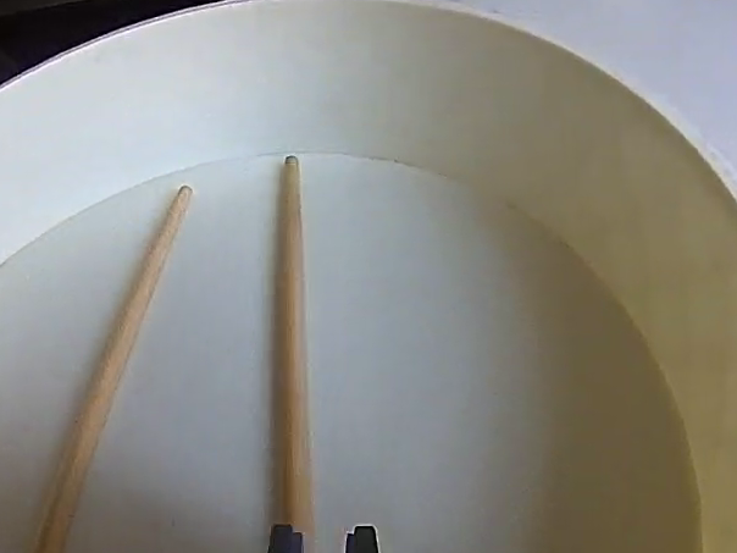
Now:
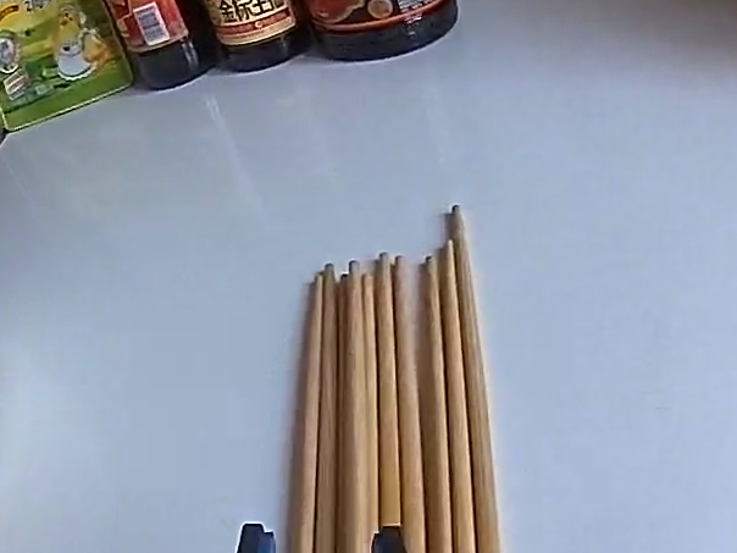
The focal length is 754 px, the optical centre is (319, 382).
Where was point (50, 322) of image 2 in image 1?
hidden
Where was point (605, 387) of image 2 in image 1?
out of view
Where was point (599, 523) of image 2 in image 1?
out of view
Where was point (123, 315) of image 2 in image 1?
out of view
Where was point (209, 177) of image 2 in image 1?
out of view
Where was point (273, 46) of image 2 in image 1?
out of view
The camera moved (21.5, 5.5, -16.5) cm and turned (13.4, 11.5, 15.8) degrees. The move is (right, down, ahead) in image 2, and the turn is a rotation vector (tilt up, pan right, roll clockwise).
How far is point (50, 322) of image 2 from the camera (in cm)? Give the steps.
Same point in image 1: hidden, so can't triangulate
Estimated depth ~ 36.6 cm
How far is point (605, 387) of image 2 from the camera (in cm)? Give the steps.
Same point in image 1: out of view, so can't triangulate
Estimated depth ~ 24.6 cm
